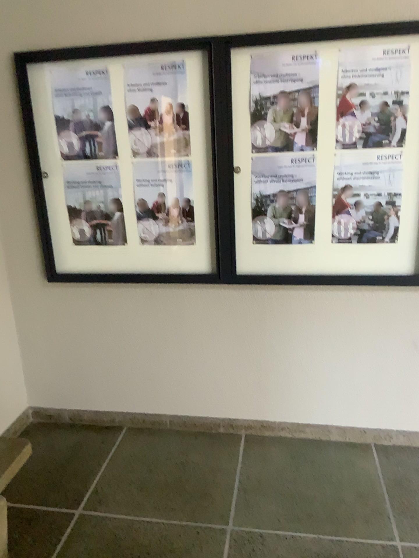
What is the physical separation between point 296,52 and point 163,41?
596 millimetres

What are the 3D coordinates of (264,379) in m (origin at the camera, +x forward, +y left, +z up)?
(2.50, -0.30, -0.57)

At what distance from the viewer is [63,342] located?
2650mm

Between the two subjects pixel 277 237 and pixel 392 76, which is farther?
pixel 277 237

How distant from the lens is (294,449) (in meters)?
2.42

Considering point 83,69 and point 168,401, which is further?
point 168,401

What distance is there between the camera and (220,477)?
2236 mm

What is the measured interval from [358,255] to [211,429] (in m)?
1.24

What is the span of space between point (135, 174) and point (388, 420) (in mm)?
1827

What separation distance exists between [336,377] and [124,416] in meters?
1.22

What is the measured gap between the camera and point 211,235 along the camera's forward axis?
232cm

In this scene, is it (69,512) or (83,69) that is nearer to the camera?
(69,512)

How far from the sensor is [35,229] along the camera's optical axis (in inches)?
98.3

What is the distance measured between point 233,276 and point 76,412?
4.18 feet

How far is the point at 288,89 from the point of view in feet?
6.80

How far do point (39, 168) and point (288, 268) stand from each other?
1.35 metres

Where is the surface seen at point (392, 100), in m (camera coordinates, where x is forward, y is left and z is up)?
(2.01, -0.80, 0.75)

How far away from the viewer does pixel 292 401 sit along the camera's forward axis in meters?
2.51

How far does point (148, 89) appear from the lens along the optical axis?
217cm

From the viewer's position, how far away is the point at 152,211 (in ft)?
7.66

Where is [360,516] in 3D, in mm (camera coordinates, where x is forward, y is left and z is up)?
(1974, -644, -1037)

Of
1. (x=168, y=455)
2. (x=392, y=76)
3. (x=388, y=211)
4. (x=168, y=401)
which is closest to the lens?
(x=392, y=76)

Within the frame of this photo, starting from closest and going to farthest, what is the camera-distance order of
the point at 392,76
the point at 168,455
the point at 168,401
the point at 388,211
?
the point at 392,76 → the point at 388,211 → the point at 168,455 → the point at 168,401
